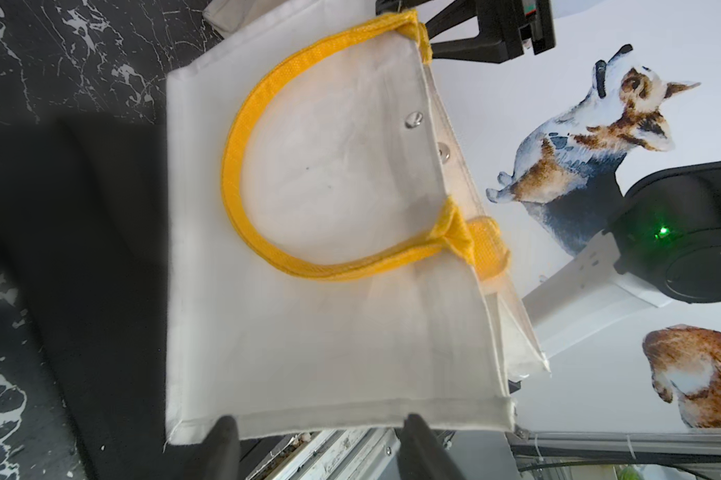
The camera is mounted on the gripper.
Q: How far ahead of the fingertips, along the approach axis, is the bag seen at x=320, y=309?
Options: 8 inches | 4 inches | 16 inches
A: 4 inches
